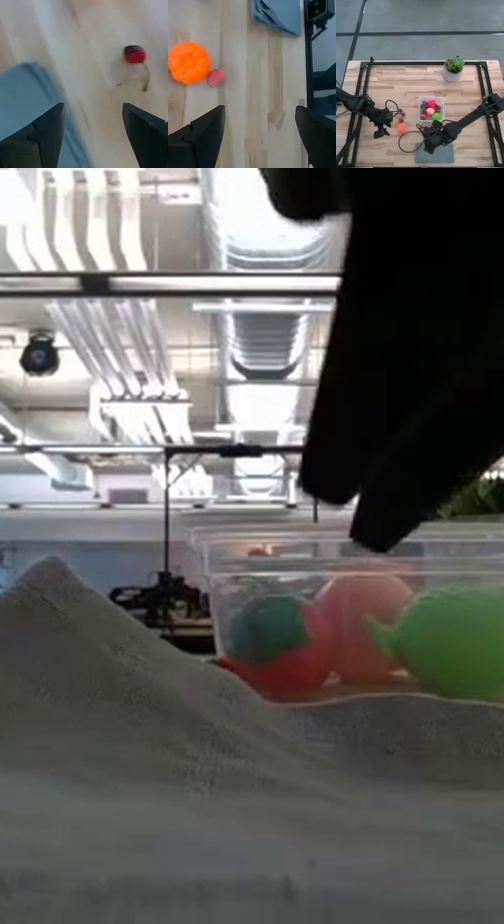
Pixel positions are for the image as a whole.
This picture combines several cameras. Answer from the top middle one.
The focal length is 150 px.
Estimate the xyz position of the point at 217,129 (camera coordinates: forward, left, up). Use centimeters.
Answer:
(8.5, 2.0, -2.6)

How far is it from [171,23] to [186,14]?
0.99 inches

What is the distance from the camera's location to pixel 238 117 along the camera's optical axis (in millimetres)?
239

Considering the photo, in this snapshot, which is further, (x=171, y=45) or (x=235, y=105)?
(x=235, y=105)

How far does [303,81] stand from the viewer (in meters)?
0.316

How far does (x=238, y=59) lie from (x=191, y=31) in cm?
8.1

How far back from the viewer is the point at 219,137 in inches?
3.55

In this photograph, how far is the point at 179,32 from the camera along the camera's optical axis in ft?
0.677

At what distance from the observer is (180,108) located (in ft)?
0.650

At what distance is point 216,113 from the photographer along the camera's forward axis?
0.292 ft

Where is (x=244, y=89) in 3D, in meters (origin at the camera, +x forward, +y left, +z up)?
(0.248, 0.013, -0.009)

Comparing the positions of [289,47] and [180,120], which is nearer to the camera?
[180,120]

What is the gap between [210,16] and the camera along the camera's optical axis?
0.756 feet

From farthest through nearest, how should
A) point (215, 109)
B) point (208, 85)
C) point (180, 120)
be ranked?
point (208, 85) > point (180, 120) > point (215, 109)

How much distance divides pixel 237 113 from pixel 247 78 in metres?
0.058

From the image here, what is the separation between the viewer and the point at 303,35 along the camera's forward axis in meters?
0.328

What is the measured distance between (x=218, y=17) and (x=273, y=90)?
0.506ft

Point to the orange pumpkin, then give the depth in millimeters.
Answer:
[188,62], 175 millimeters
